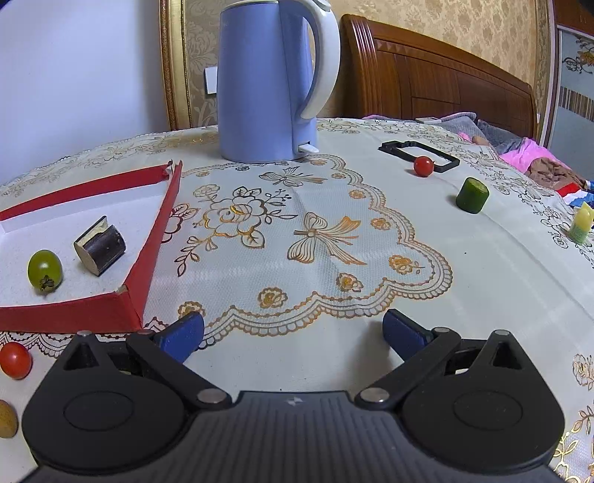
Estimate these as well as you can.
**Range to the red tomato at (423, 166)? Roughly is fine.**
32 cm.

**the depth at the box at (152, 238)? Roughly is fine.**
17 cm.

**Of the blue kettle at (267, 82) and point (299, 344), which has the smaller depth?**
Point (299, 344).

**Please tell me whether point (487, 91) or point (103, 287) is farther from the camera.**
Point (487, 91).

